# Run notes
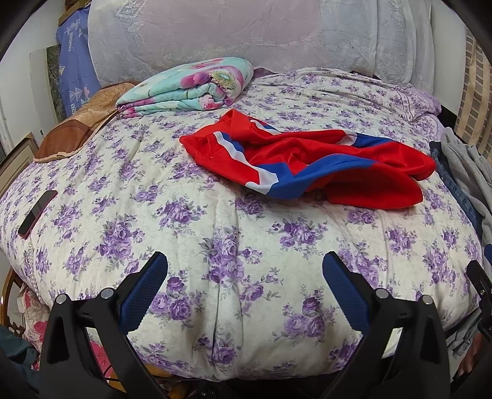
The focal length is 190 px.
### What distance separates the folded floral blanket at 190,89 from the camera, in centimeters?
48.2

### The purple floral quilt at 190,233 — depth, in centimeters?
20.5

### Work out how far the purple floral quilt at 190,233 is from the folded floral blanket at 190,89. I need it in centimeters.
47.6

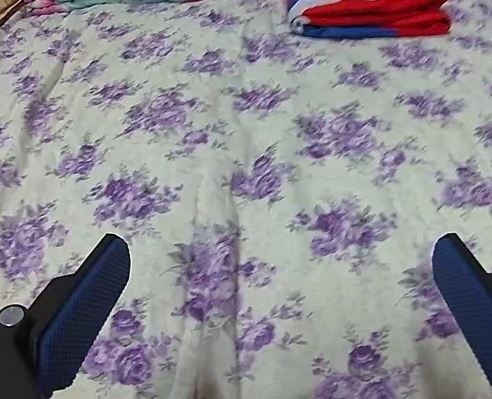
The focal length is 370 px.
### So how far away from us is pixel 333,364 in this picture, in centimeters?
17.8

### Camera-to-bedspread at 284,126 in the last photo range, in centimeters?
30.8

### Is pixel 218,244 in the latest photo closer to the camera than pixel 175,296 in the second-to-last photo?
Nope

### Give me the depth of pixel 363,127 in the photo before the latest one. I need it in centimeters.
44.2

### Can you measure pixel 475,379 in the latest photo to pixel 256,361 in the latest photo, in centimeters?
11.8

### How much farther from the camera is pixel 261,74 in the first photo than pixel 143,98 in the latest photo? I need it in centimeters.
41.7

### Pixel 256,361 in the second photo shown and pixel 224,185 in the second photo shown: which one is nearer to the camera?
pixel 256,361 in the second photo shown

